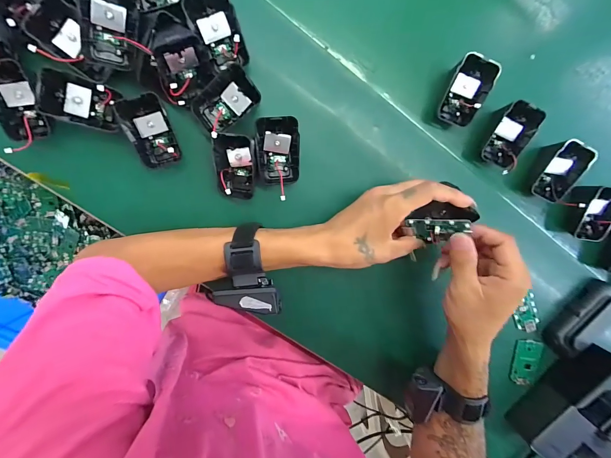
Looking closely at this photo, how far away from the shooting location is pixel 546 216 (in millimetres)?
412

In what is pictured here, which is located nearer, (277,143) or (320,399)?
(277,143)

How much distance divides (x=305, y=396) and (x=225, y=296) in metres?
0.218

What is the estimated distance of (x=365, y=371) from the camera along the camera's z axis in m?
0.403

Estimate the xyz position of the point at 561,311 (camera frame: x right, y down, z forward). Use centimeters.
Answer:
(33.1, 10.8, 40.2)

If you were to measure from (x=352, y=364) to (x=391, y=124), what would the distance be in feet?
1.017

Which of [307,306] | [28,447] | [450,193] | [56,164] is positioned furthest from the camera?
[307,306]

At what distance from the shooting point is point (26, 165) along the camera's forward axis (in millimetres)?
312

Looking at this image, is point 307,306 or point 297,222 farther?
point 307,306

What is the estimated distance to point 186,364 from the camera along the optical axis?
0.414 m

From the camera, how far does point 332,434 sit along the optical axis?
397mm

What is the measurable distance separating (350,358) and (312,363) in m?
0.071

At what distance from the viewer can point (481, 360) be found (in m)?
0.320

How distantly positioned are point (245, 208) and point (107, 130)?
158mm

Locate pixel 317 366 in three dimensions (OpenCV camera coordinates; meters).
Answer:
(0.017, 0.204, 0.453)

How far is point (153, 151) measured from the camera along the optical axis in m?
0.321

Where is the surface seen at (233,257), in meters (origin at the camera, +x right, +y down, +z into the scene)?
(-0.069, 0.027, 0.293)

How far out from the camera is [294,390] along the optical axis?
1.406ft

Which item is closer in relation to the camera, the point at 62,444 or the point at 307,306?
the point at 62,444

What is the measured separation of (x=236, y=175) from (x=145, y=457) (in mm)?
248

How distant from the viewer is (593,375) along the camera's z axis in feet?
1.359

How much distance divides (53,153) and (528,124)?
52.0 cm

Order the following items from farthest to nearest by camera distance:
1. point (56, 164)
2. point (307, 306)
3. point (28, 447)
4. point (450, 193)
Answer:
point (307, 306) → point (56, 164) → point (450, 193) → point (28, 447)
